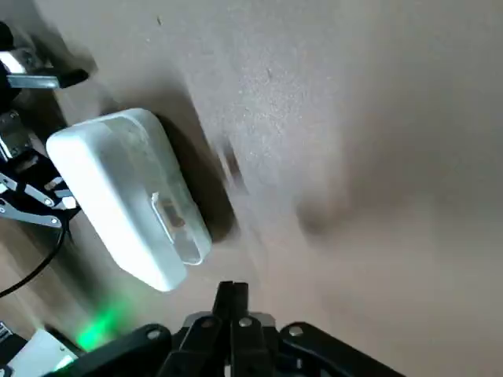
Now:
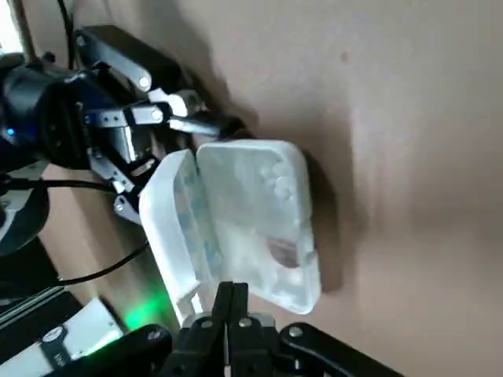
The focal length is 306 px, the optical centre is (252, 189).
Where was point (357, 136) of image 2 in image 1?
[191, 90]
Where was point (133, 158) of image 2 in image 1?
[9, 155]
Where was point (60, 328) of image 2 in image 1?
[3, 369]
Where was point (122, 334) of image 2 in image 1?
[77, 356]
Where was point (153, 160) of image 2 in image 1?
[37, 157]
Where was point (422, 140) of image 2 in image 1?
[233, 81]
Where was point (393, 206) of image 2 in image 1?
[235, 145]
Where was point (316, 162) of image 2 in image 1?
[171, 122]
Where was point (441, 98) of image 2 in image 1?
[232, 42]
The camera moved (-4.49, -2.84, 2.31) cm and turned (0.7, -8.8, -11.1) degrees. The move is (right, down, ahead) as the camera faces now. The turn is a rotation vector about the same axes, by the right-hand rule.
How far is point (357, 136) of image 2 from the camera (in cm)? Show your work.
In image 1: (191, 90)
Lens distortion: small
With the camera's turn undone = (191, 90) rotated by (-0.7, 8.8, 11.1) degrees = (258, 90)
Disparity in x = 258 - 357 = -99 px
Pixels from centre = 258 - 252 = 6 px
Depth = (focal length * move right - pixels from centre * move ahead) / disparity = (306 * (-4.49) - 6 * 2.31) / (-99) = (-1373.94 - 13.86) / (-99) = -1387.8 / (-99) = 14.0 cm
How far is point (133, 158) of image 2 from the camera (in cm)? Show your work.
In image 1: (9, 155)
Lens distortion: small
With the camera's turn undone = (9, 155) rotated by (-0.7, 8.8, 11.1) degrees = (87, 125)
Disparity in x = 87 - 133 = -46 px
Pixels from centre = 87 - 252 = -165 px
Depth = (focal length * move right - pixels from centre * move ahead) / disparity = (306 * (-4.49) - (-165) * 2.31) / (-46) = (-1373.94 - (-381.15)) / (-46) = -992.79 / (-46) = 21.6 cm
